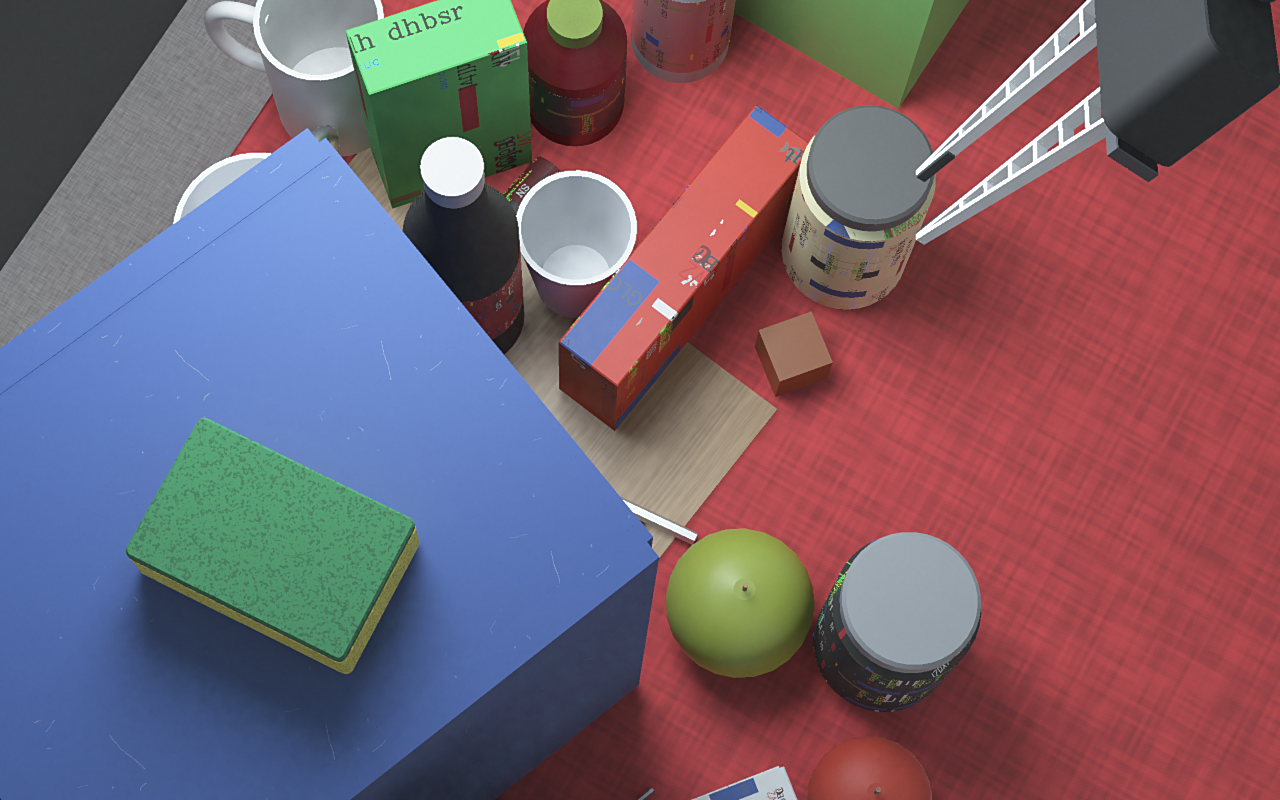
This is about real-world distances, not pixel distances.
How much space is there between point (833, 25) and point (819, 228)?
0.506ft

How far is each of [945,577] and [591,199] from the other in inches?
11.53

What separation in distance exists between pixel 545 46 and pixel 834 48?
7.18 inches

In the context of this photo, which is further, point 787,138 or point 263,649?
point 787,138

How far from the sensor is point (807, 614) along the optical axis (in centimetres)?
128.9

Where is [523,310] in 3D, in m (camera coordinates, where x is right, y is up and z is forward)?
(-0.065, 0.050, 1.367)

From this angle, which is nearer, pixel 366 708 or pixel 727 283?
pixel 366 708

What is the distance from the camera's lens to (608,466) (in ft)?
4.466

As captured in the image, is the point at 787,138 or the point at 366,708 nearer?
the point at 366,708

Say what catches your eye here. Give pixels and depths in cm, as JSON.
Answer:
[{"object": "jar", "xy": [897, 621], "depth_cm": 121.3}]

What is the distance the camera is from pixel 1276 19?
4.754ft

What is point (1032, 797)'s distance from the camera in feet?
4.327

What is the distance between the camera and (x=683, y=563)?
1.294 metres

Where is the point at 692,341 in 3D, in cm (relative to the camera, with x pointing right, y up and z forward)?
(3.0, 3.3, 138.5)

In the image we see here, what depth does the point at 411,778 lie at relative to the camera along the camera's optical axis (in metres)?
1.045

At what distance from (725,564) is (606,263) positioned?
20.9 cm

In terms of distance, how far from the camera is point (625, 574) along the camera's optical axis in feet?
3.307

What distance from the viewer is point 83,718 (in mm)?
987
